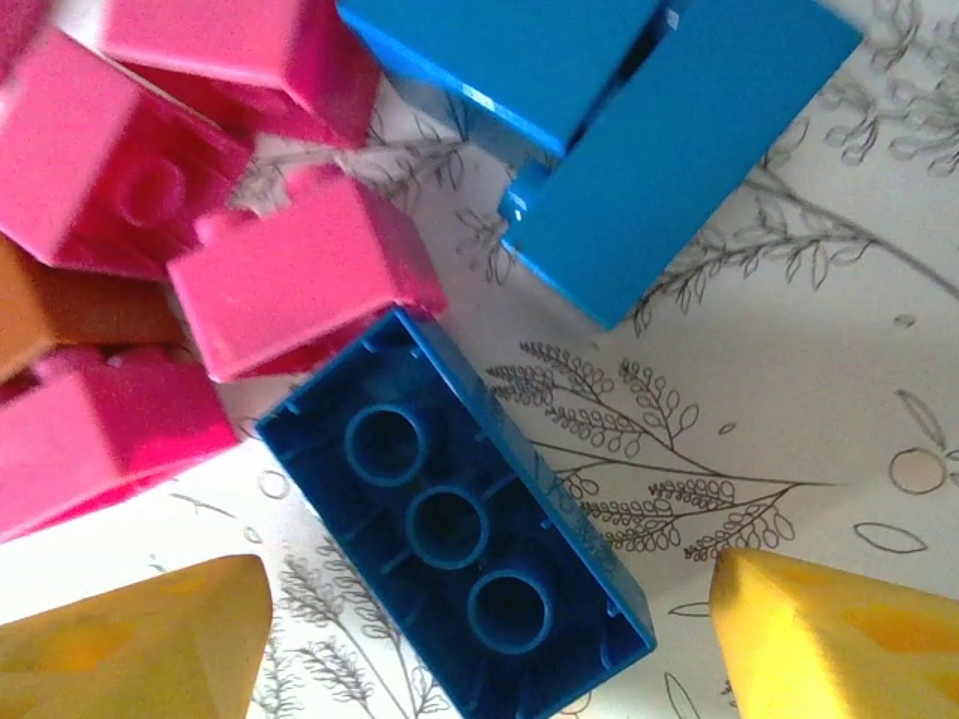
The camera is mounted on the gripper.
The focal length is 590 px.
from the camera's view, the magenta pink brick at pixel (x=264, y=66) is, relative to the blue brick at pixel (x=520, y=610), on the left.
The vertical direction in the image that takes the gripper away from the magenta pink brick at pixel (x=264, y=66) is down.
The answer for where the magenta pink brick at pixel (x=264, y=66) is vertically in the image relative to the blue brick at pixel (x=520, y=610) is up.
